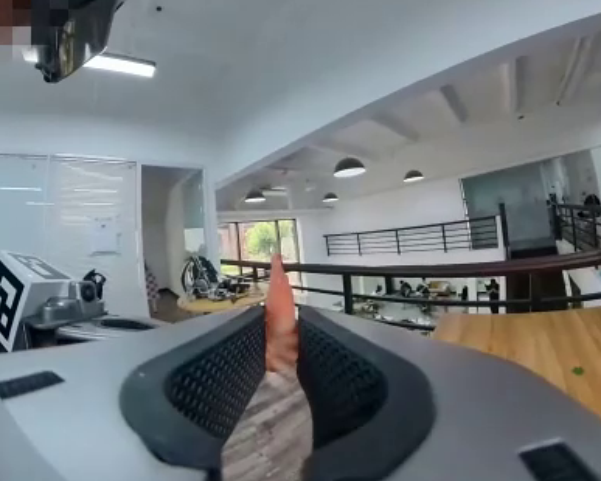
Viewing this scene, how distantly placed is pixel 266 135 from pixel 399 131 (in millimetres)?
3886

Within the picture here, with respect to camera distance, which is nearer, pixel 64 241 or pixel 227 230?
pixel 64 241

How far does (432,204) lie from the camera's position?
5.700m

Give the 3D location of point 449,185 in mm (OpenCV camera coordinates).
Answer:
(3772, -1272, 5330)

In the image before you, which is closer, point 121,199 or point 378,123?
point 121,199

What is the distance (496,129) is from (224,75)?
227.95 inches

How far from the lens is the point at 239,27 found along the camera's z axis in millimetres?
1824

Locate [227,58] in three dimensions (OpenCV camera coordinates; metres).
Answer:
(-0.860, -2.176, 2.221)

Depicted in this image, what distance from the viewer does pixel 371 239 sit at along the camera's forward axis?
7.006 meters

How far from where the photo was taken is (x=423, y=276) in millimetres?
1357

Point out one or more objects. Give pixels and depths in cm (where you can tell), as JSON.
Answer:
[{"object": "shrimp", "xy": [280, 307]}, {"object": "dark railing", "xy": [486, 270], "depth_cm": 108.0}]

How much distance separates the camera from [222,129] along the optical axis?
2.854 meters

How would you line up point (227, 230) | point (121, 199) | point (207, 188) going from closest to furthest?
point (121, 199)
point (207, 188)
point (227, 230)

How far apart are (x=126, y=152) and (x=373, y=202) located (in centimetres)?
628.2

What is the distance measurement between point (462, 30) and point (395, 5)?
55.3 centimetres

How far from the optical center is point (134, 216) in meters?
2.303

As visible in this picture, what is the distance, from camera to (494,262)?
1.088 metres

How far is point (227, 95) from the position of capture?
107.64 inches
